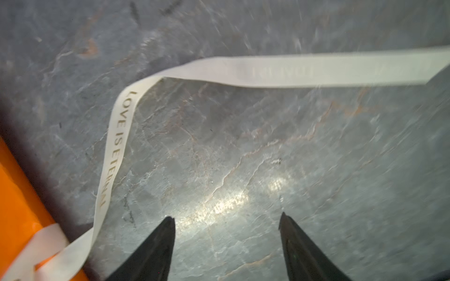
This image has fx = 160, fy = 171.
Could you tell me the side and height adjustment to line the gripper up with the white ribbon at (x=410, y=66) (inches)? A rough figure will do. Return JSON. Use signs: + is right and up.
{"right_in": 7, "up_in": 3}
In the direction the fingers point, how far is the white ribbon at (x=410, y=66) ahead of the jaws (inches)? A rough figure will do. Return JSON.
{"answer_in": 4}
